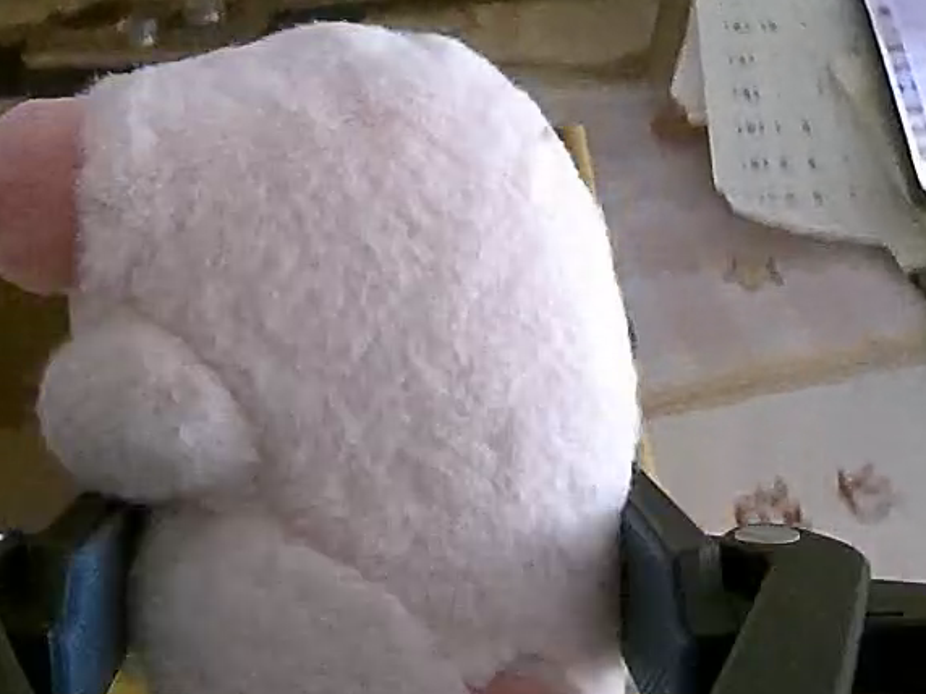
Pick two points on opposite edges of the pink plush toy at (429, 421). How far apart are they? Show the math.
Physical size ≈ 5.2 cm
Edges: (128, 502), (635, 366)
Size in pixels = √((635 − 128)² + (502 − 366)²) = 525 px
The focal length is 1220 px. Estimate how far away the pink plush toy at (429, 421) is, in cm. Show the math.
Depth = focal length × physical size ÷ size in pixels = 1220 × 5.2 ÷ 525 = 12.1 cm
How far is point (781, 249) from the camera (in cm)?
52.5
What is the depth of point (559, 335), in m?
0.115
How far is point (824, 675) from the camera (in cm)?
7.2
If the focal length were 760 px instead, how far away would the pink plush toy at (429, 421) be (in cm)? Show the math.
Depth = focal length × physical size ÷ size in pixels = 760 × 5.2 ÷ 525 = 7.5 cm
